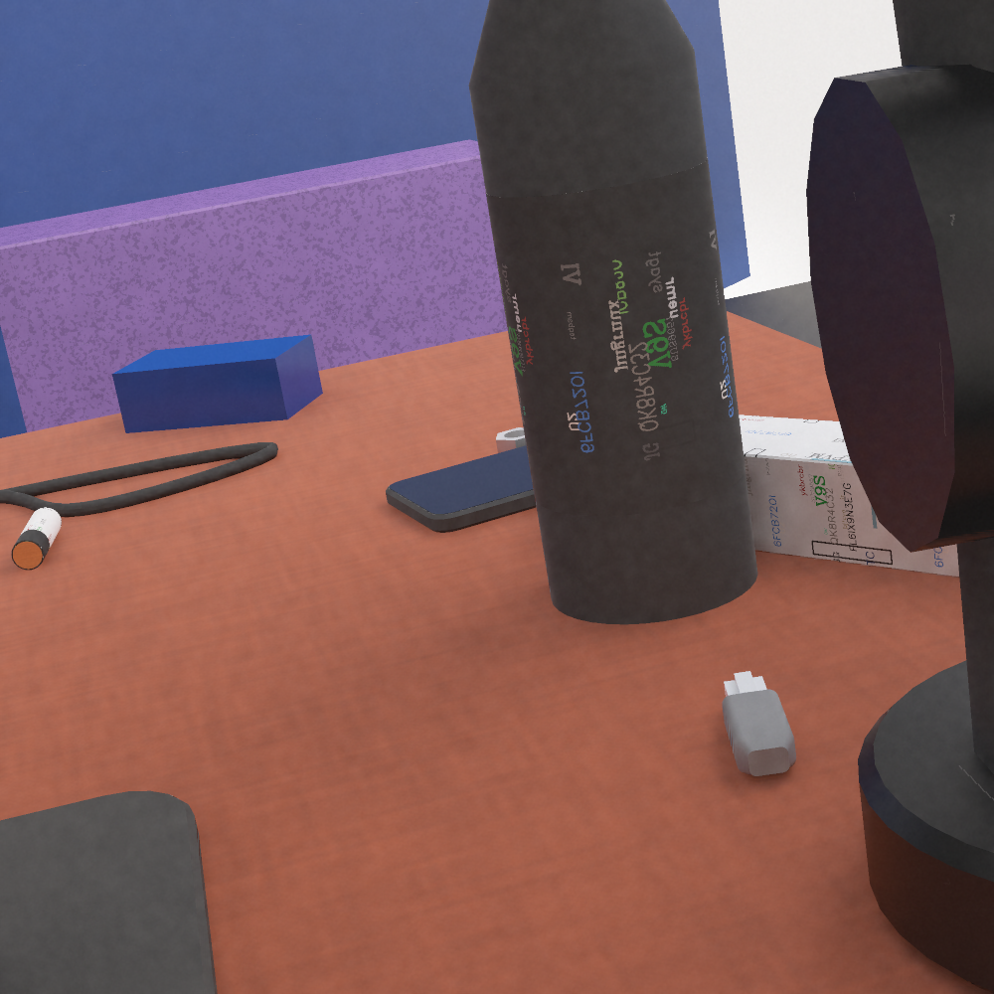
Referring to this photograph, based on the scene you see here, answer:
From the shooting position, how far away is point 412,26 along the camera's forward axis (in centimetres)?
448.1

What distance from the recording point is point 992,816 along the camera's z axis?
366 mm

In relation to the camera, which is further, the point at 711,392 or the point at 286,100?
the point at 286,100

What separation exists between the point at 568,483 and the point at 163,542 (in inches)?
10.18

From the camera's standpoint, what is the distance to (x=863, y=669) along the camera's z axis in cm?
52.9

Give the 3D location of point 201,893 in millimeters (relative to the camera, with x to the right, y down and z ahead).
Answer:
(-77, 103, 444)

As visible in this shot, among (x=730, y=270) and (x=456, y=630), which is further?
(x=730, y=270)

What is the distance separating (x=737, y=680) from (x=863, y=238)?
0.191m

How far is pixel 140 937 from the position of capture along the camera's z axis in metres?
0.424

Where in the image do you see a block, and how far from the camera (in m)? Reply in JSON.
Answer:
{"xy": [219, 384], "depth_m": 0.965}

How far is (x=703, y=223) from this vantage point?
22.36 inches

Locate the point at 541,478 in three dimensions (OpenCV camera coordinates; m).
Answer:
(0.015, -0.006, 0.599)

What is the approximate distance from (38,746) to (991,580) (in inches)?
13.39

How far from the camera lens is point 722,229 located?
576.9 centimetres

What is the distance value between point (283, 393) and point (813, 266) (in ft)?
1.946

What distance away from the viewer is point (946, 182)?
0.310 metres

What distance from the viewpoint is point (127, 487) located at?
0.876 meters
